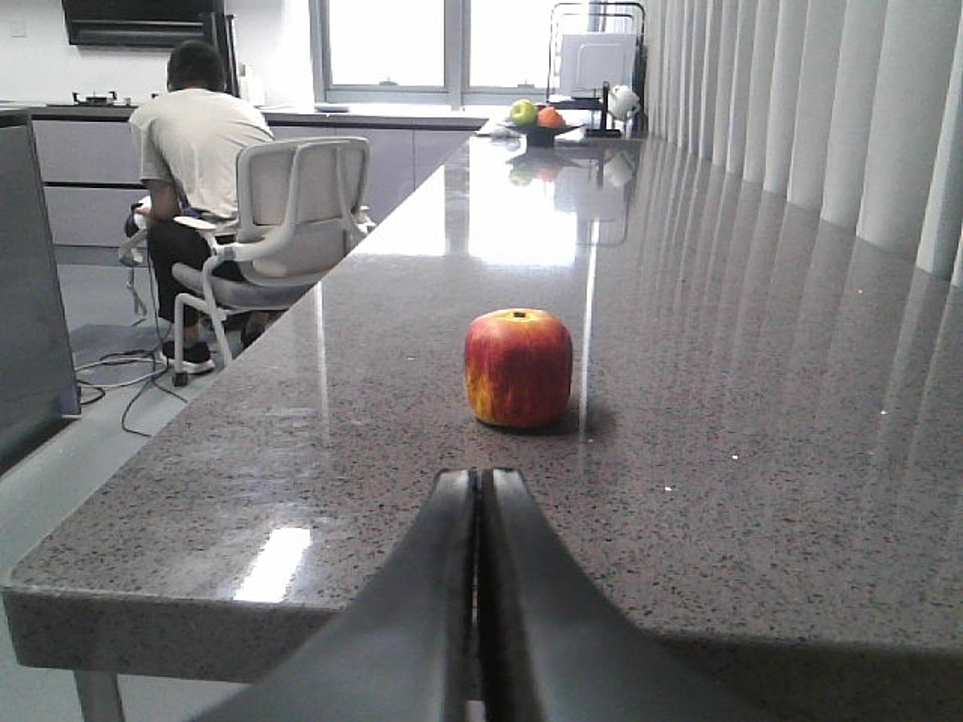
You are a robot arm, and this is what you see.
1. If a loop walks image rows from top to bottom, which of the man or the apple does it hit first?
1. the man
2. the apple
1
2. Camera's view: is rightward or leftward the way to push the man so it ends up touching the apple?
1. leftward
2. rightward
2
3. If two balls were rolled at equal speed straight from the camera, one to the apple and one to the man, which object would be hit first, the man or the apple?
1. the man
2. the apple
2
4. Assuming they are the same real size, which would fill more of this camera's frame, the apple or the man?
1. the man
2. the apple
2
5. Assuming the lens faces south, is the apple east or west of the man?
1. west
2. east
1
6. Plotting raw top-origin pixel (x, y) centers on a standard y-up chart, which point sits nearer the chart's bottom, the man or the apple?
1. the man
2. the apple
1
